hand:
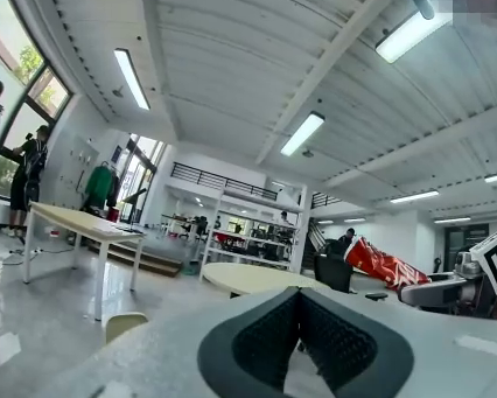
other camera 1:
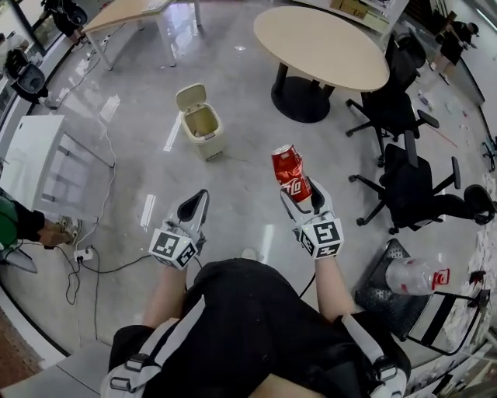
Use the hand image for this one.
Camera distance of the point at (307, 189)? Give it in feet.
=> 14
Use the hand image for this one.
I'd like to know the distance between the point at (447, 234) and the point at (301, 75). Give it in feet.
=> 20
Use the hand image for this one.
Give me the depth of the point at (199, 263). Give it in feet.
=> 12
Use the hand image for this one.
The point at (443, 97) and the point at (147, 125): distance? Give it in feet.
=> 17
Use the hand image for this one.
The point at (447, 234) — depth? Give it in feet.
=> 10
